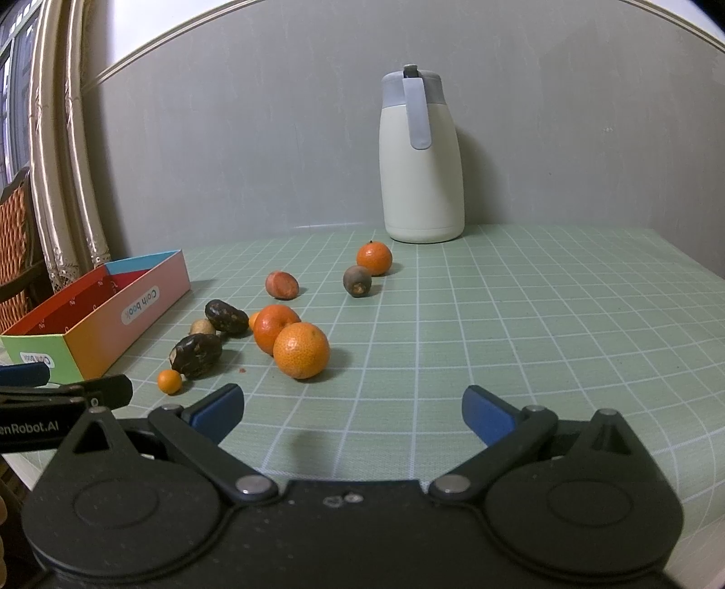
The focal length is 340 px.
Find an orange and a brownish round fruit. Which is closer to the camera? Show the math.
Orange: at (300, 346), depth ≈ 21.7 cm
Brownish round fruit: at (280, 285), depth ≈ 35.5 cm
Comparison: 21.7 < 35.5
Closer to the camera: orange
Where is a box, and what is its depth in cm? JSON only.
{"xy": [81, 330], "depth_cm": 23.1}
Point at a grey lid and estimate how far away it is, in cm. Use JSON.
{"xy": [393, 94], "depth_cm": 41.3}
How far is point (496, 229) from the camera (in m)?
0.527
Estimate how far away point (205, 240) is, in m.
0.713
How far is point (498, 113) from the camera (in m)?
0.484
